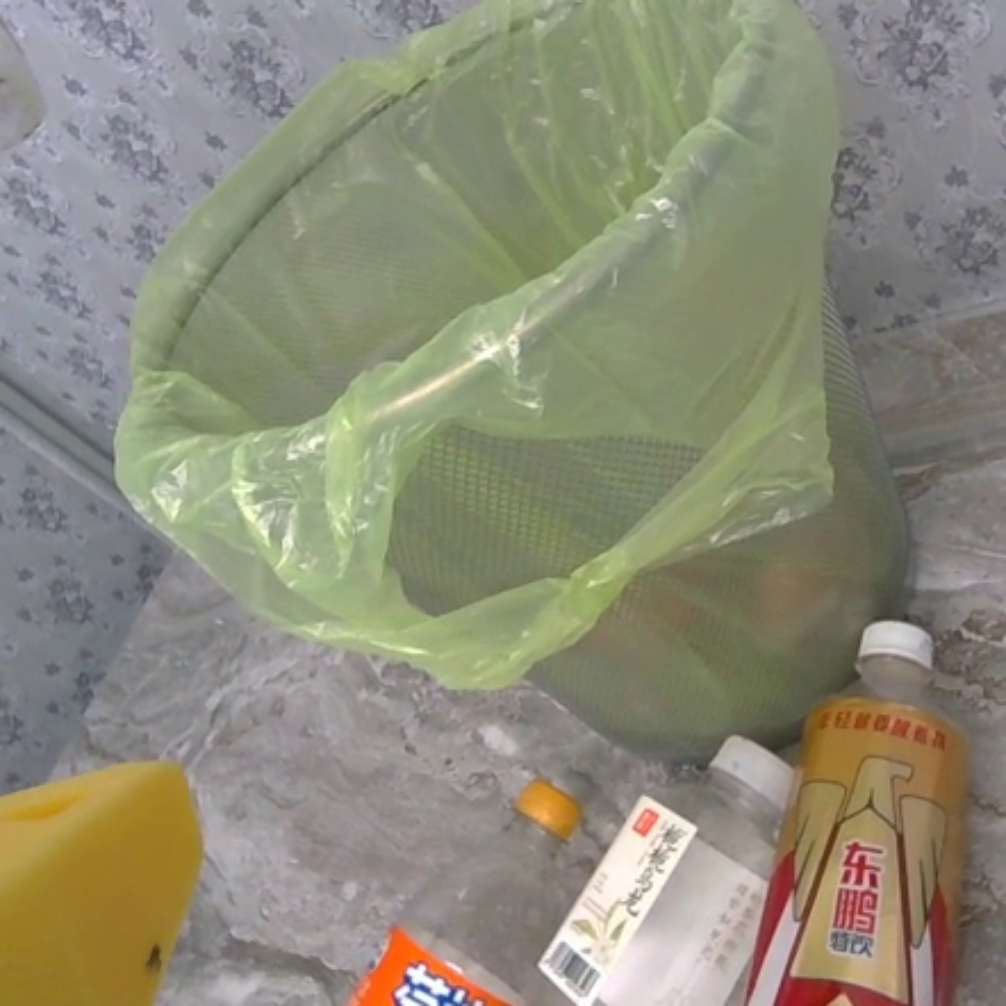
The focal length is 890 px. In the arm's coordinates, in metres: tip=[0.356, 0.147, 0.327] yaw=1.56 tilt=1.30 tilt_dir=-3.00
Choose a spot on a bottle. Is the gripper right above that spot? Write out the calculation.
Bottle: pixel (859, 927)
Where the gripper would land: below the image
Gap right in the image ≈ -0.038 m
Gap up in the image ≈ 0.065 m
Image right, in the arm's axes = (cos(yaw), sin(yaw)) = (cos(1.56), sin(1.56)) = (0.011, 1.000)
Image up, in the arm's axes = (-sin(yaw), cos(yaw)) = (-1.000, 0.011)
Move = gap right · image right + gap up · image up = -0.038 · (0.011, 1.000) + 0.065 · (-1.000, 0.011) = (-0.065, -0.037) m
Goal = tip + move = (0.356, 0.147) + (-0.065, -0.037) = (0.291, 0.110) m
Distance to move = √((-0.065)² + (-0.037)²) = 0.075 m
Lined up (within 0.02 m)? 0.075 ≥ 0.02, so no
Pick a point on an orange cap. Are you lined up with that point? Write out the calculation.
Orange cap: pixel (545, 802)
Where the gripper would land: below the image
Gap right in the image ≈ -0.176 m
Gap up in the image ≈ 0.148 m
Image right, in the arm's axes = (cos(yaw), sin(yaw)) = (cos(1.56), sin(1.56)) = (0.011, 1.000)
Image up, in the arm's axes = (-sin(yaw), cos(yaw)) = (-1.000, 0.011)
Move = gap right · image right + gap up · image up = -0.176 · (0.011, 1.000) + 0.148 · (-1.000, 0.011) = (-0.150, -0.174) m
Goal = tip + move = (0.356, 0.147) + (-0.150, -0.174) = (0.206, -0.027) m
Distance to move = √((-0.150)² + (-0.174)²) = 0.230 m
Lined up (within 0.02 m)? 0.230 ≥ 0.02, so no
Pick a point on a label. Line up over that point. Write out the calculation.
Label: pixel (413, 966)
Where the gripper would land: below the image
Gap right in the image ≈ -0.220 m
Gap up in the image ≈ 0.079 m
Image right, in the arm's axes = (cos(yaw), sin(yaw)) = (cos(1.56), sin(1.56)) = (0.011, 1.000)
Image up, in the arm's axes = (-sin(yaw), cos(yaw)) = (-1.000, 0.011)
Move = gap right · image right + gap up · image up = -0.220 · (0.011, 1.000) + 0.079 · (-1.000, 0.011) = (-0.081, -0.219) m
Goal = tip + move = (0.356, 0.147) + (-0.081, -0.219) = (0.275, -0.072) m
Distance to move = √((-0.081)² + (-0.219)²) = 0.233 m
Lined up before moving (within 0.02 m)? 0.233 ≥ 0.02, so no
